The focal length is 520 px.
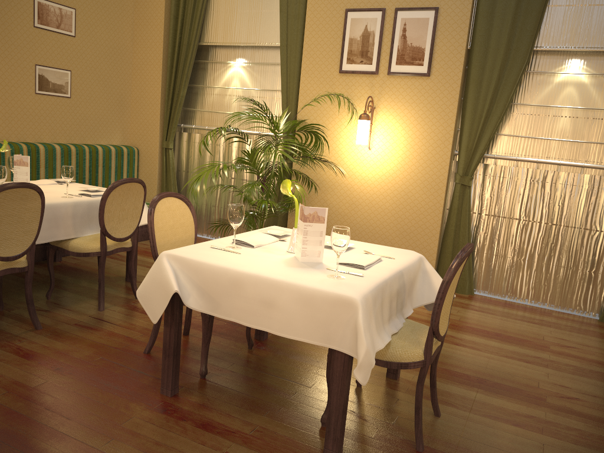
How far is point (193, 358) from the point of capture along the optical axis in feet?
10.2

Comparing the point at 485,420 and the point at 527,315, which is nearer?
the point at 485,420

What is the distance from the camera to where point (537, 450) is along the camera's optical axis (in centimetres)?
248

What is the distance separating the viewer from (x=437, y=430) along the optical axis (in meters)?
2.58

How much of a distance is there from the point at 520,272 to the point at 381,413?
9.28ft

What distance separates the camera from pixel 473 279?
16.8 feet

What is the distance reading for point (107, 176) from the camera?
6174 mm

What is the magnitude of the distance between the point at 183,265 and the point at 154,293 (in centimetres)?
19

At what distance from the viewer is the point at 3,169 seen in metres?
3.39

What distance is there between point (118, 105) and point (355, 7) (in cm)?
311

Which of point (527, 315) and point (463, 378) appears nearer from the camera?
point (463, 378)

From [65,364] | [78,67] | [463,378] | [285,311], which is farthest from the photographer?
[78,67]

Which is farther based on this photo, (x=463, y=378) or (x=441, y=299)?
(x=463, y=378)

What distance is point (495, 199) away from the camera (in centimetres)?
497

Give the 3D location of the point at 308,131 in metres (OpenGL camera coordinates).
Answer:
(0.06, 0.88, -4.85)

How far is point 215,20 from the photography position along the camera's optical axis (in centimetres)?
603

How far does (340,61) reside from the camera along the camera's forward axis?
17.3 ft

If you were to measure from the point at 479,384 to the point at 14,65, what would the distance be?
504 cm

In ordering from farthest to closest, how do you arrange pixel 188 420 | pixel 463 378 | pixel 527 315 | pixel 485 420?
pixel 527 315 > pixel 463 378 > pixel 485 420 > pixel 188 420

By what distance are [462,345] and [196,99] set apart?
4.34 m

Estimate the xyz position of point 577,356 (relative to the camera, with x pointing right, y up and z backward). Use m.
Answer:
(1.96, -0.92, -3.72)

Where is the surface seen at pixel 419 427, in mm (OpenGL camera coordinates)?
(536, -923, -2396)

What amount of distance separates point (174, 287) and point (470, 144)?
345 centimetres
